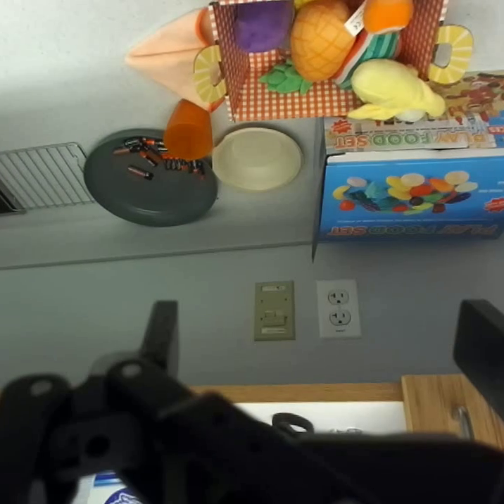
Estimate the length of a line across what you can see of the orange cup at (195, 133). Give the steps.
True size ≈ 7.5 cm
Edge pixels: (168, 123), (213, 141)
Size in pixels = √((213 − 168)² + (141 − 123)²) = 48 px
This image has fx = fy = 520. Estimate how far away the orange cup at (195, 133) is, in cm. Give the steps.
Depth = focal length × true size ÷ size in pixels = 520 × 7.5 ÷ 48 = 81.2 cm
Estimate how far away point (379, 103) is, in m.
0.646
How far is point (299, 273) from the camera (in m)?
0.917
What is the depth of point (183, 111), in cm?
81.3
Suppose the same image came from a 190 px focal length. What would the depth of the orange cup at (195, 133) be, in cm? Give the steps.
Depth = focal length × true size ÷ size in pixels = 190 × 7.5 ÷ 48 = 29.7 cm
